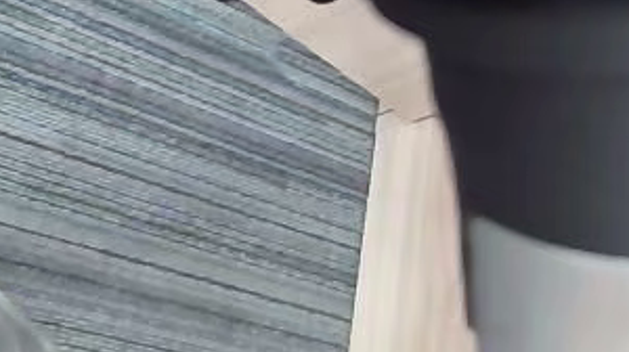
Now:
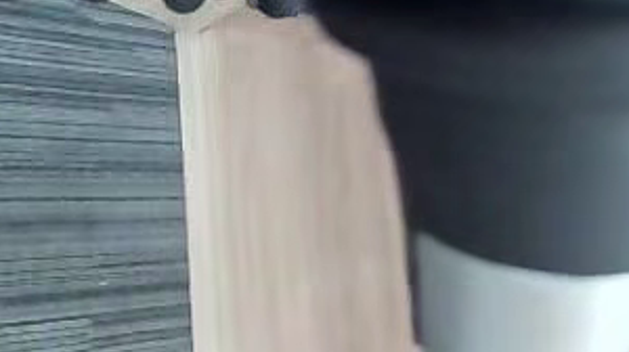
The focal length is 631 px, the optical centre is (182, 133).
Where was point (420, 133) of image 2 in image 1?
on the gripper
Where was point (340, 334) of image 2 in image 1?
out of view
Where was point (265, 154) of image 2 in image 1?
hidden
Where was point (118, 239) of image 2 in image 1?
out of view
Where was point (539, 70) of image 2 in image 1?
on the gripper
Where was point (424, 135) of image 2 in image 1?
on the gripper
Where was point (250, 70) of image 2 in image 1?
hidden
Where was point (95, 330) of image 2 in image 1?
out of view
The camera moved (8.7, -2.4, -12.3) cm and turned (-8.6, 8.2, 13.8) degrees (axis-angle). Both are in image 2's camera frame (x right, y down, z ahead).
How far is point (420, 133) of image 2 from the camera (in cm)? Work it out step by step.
Same point in image 1: it moves with the camera, so can't triangulate
Depth: about 5.0 cm
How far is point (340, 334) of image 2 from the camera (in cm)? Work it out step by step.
Same point in image 1: out of view, so can't triangulate
Depth: about 69.5 cm
